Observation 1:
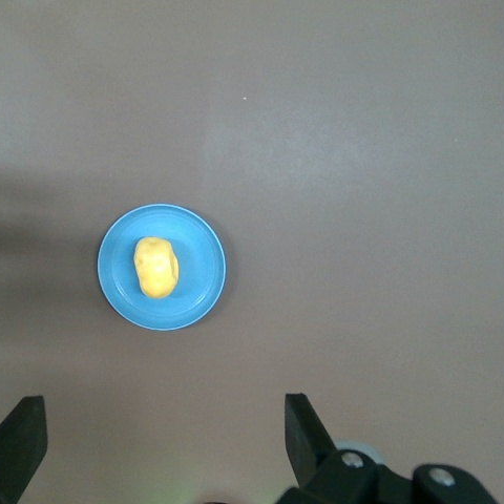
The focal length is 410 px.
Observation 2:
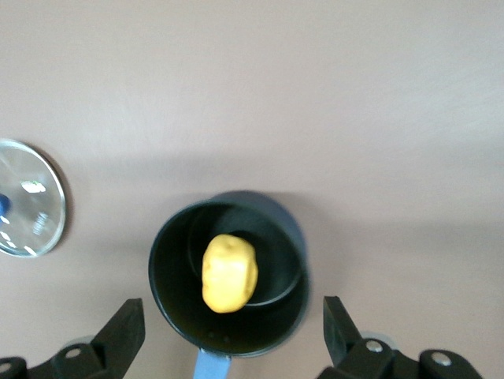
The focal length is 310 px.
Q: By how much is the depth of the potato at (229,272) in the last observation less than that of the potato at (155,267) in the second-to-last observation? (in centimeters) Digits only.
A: 27.2
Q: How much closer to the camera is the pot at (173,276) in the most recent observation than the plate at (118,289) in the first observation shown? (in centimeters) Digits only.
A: 29.1
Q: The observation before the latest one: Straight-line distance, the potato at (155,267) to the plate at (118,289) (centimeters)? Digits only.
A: 9.2
